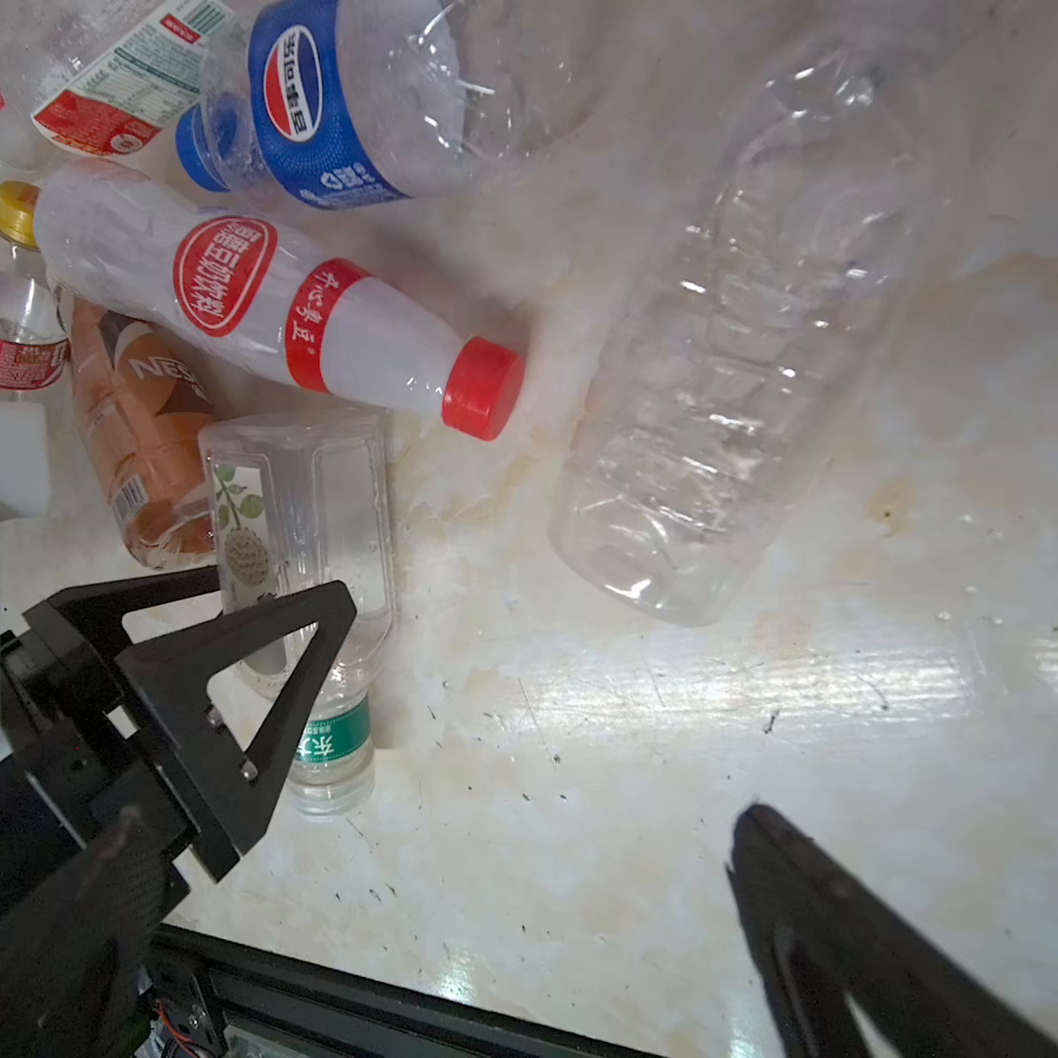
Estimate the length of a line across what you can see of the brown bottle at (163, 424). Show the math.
Actual span ≈ 5.7 cm
Edges: (81, 435), (214, 418)
Apparent span = sqrt((214 - 81)^2 + (435 - 418)^2) = 134 px
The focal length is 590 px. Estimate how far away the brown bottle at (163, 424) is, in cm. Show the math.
Distance from the camera = focal length * actual span / apparent span = 590 * 5.7 / 134 = 25.1 cm
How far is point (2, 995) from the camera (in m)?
0.06
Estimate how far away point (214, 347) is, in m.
0.22
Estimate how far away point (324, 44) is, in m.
0.16
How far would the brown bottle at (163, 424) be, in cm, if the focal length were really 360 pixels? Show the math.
Distance from the camera = focal length * actual span / apparent span = 360 * 5.7 / 134 = 15.3 cm
